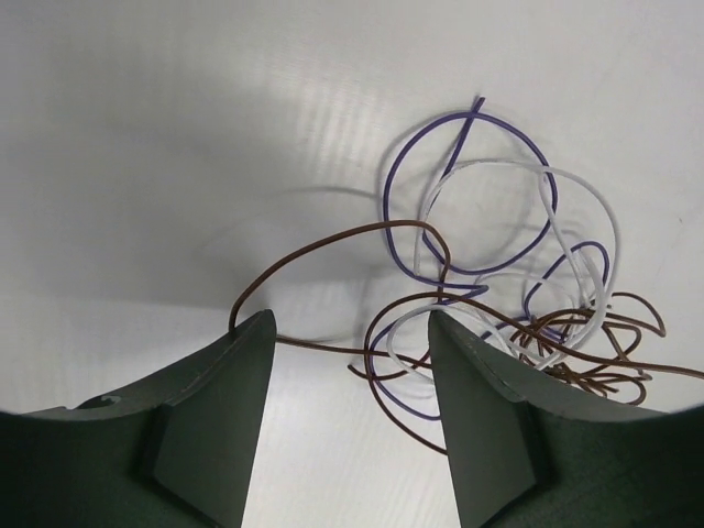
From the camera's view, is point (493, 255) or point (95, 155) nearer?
point (95, 155)

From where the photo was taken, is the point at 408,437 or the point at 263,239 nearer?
the point at 263,239

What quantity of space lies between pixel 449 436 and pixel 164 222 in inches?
4.04

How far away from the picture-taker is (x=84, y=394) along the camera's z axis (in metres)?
0.144

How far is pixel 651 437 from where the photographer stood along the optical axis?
1.57 inches

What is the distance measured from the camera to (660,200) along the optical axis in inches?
7.68

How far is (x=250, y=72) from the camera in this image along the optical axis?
119 millimetres

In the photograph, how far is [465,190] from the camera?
158 millimetres

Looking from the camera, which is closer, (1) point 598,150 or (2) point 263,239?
(2) point 263,239

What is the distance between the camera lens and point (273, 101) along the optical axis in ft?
0.407

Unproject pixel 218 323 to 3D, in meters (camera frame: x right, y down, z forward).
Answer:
(-0.042, 0.017, 0.149)

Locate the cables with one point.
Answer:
(495, 319)

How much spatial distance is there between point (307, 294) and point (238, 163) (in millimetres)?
52

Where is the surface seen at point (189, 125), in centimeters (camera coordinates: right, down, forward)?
(-4.2, -4.2, 12.0)

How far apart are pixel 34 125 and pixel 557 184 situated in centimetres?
17.8

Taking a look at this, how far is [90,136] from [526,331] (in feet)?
0.595

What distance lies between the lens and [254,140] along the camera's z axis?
0.127m

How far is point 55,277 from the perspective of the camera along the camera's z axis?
126 millimetres
